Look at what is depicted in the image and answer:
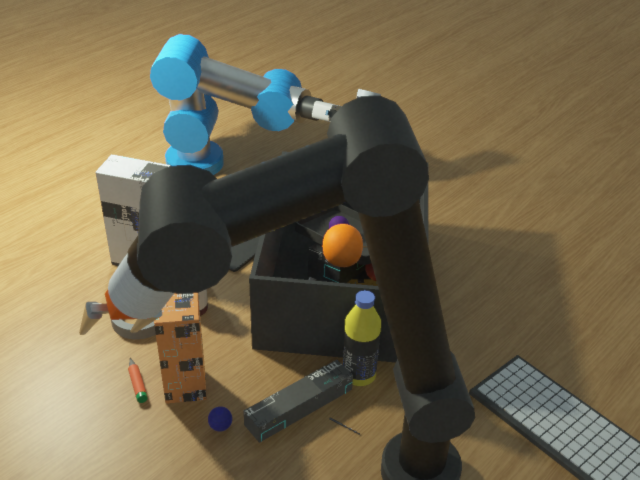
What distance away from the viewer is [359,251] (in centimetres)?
147.6

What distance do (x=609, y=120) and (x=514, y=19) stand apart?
2.128 feet

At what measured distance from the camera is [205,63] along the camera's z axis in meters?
1.797

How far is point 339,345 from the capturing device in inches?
57.71

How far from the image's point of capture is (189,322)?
1.284m

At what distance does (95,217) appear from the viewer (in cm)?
179.2

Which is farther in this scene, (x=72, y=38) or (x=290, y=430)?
(x=72, y=38)

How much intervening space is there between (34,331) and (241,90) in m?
0.688

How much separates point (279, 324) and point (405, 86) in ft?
3.497

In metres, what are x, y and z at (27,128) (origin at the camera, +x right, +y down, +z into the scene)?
(-0.733, -0.279, 2.073)

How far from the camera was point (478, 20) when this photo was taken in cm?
265.5

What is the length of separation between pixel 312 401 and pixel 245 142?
86.5cm

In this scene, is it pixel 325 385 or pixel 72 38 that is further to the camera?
pixel 72 38

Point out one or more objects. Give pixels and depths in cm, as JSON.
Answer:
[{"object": "bottle", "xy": [362, 340], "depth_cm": 136.4}]

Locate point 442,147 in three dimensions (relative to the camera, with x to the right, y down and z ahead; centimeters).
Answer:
(30.3, -22.9, 204.8)

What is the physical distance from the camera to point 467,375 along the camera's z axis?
1.458 m

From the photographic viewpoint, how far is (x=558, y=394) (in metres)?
1.406

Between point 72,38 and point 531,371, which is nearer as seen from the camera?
point 531,371
